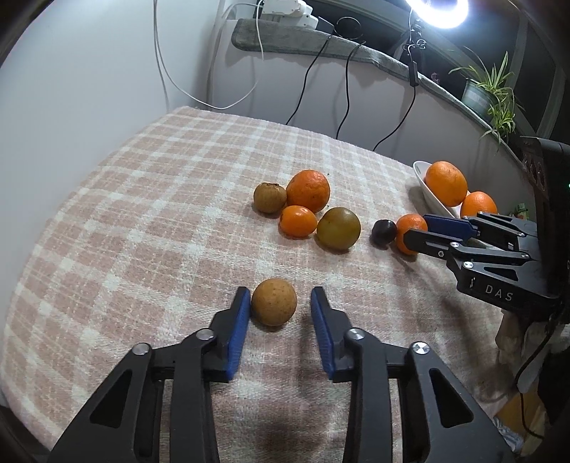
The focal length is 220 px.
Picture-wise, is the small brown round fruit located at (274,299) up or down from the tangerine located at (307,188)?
down
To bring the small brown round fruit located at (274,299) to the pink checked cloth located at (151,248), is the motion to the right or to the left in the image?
left
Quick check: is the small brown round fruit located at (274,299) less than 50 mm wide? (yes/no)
yes
